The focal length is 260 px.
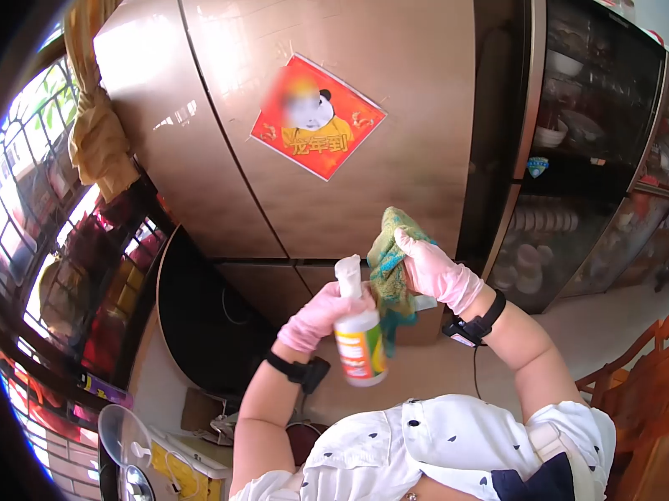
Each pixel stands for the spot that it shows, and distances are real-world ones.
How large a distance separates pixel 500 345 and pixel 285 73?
1.886ft

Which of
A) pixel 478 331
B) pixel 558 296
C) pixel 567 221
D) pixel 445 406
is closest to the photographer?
pixel 445 406

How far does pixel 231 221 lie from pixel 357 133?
45.5 cm

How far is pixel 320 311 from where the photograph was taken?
37.2 cm

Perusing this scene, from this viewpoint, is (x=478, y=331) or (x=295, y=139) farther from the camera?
(x=295, y=139)

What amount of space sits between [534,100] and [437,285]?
20.85 inches

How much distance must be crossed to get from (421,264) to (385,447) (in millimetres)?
246

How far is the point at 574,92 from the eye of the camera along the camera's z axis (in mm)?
609

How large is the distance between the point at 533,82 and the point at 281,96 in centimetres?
56.3

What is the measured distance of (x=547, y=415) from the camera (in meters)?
0.15

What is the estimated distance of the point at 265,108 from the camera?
44.2cm

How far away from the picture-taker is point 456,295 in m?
0.33

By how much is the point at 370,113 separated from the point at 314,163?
164mm

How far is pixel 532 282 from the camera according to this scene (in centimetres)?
109.6

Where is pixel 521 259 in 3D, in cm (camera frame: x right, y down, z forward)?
(91.2, 4.0, 103.1)

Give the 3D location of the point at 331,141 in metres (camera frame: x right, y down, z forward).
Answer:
(-0.012, -0.213, 0.477)

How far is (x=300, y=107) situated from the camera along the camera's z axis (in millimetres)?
426

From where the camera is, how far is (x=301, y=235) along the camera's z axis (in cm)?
73.4

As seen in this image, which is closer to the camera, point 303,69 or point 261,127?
point 303,69

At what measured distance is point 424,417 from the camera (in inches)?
9.80

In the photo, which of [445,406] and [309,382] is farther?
[309,382]

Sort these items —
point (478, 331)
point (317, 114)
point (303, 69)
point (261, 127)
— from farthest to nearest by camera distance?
1. point (261, 127)
2. point (317, 114)
3. point (303, 69)
4. point (478, 331)

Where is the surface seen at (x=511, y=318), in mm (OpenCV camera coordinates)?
(250, 98, 296)
